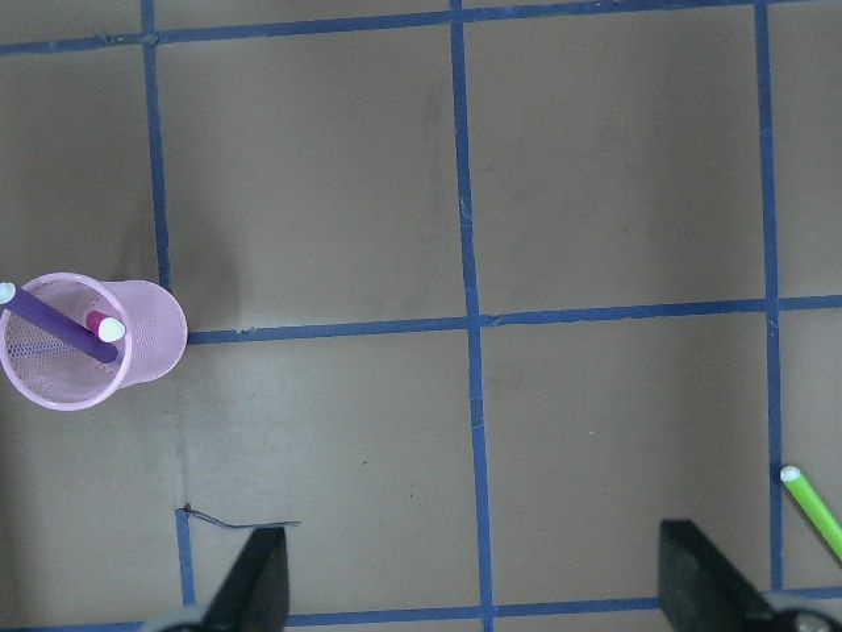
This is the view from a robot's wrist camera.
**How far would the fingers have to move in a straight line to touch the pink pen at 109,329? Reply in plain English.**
Looks like 32.8 centimeters.

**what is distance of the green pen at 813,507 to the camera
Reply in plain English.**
48.3 centimeters or so.

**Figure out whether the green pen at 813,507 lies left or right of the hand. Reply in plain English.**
I'd say right.

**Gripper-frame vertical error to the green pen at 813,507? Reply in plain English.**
Move 12.9 centimeters down.

